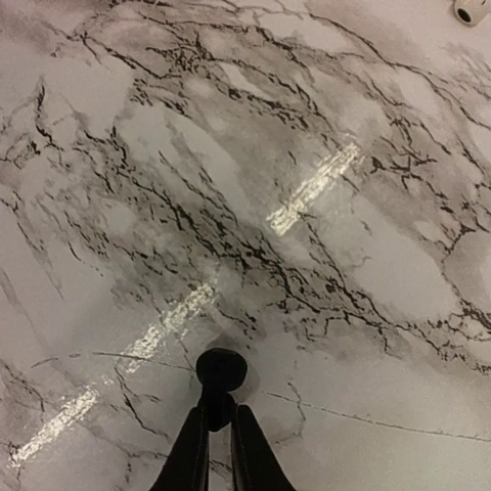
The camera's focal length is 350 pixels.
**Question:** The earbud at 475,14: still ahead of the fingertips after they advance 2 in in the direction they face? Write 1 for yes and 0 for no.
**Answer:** 1

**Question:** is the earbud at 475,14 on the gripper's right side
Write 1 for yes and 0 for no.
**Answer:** 1

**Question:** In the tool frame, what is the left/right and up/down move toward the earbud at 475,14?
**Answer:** 4.4 in right, then 5.2 in up

